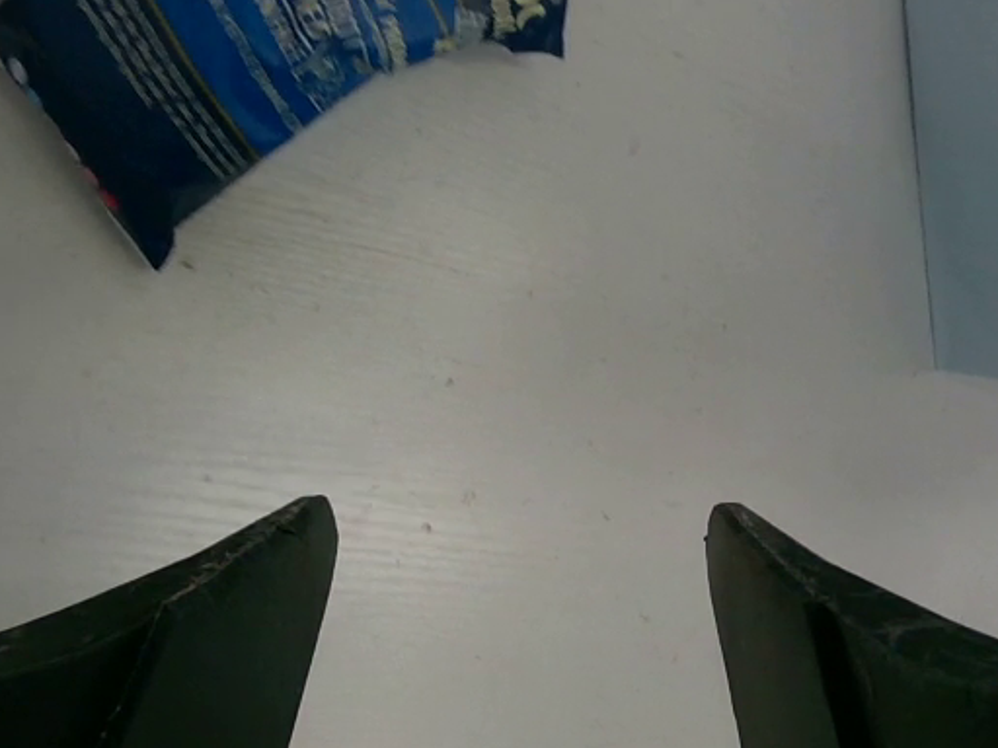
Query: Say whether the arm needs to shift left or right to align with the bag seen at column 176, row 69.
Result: left
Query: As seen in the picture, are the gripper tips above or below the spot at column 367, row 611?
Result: above
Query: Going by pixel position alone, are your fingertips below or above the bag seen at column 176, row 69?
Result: below
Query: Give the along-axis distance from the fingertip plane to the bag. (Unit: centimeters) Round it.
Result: approximately 10 centimetres
